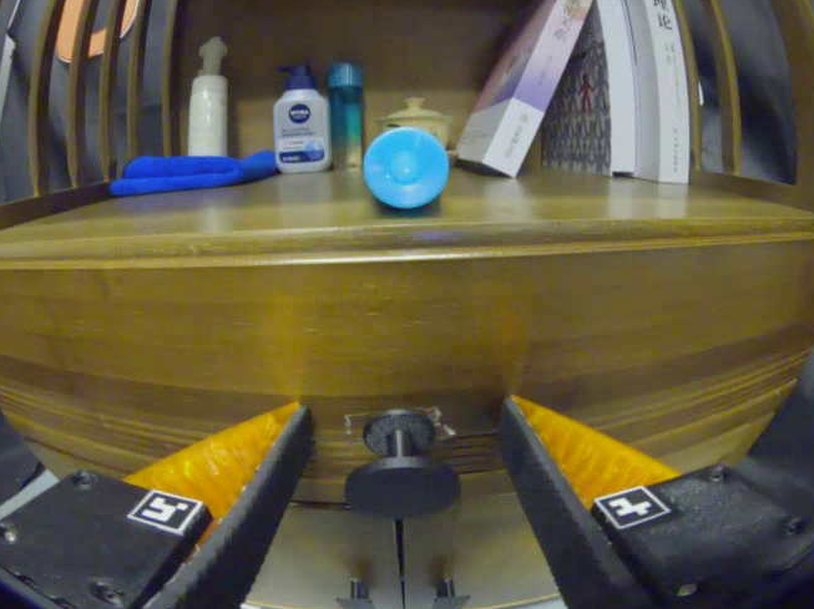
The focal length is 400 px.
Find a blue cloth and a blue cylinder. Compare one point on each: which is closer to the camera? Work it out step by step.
Blue cloth: pixel (178, 172), depth ≈ 29.6 cm
Blue cylinder: pixel (407, 160), depth ≈ 14.2 cm
Depths: 14.2 < 29.6
Answer: blue cylinder
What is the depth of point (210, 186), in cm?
29.4
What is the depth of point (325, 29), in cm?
40.1
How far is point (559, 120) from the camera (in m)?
0.39
